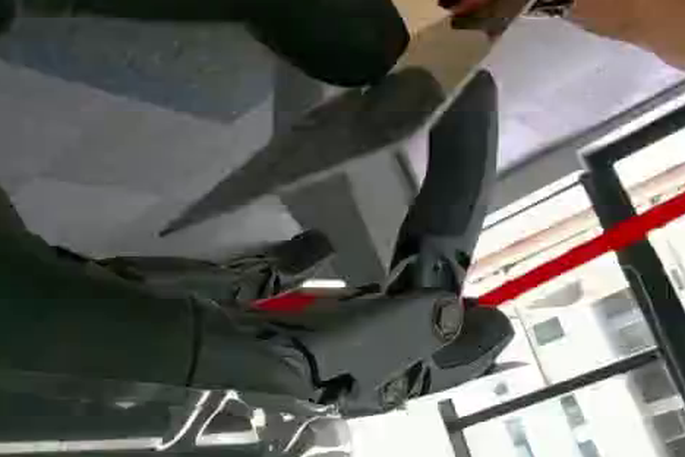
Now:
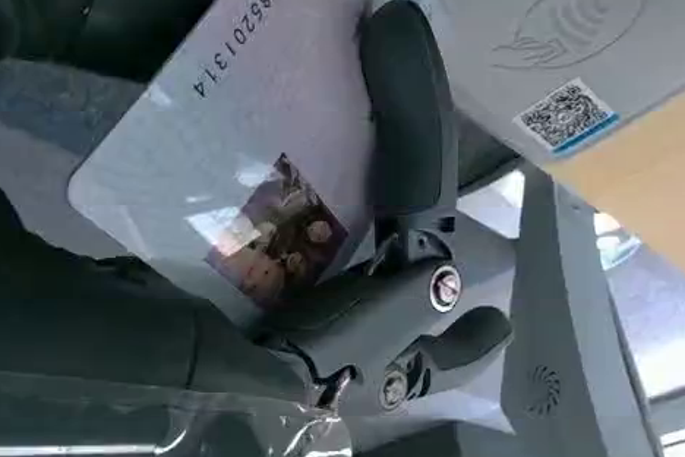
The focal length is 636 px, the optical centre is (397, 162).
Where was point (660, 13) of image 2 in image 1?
out of view
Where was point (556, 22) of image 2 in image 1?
out of view
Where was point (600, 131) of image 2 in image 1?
out of view
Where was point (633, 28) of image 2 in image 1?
out of view
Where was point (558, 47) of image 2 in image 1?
out of view
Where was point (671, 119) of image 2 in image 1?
out of view
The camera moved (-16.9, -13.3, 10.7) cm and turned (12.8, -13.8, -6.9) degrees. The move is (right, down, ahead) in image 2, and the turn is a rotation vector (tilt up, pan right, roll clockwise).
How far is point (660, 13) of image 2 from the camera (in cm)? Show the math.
Same point in image 1: out of view, so can't triangulate
Depth by eye: about 15.2 cm
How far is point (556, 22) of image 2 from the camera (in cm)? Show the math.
Same point in image 1: out of view, so can't triangulate
Depth by eye: about 15.1 cm
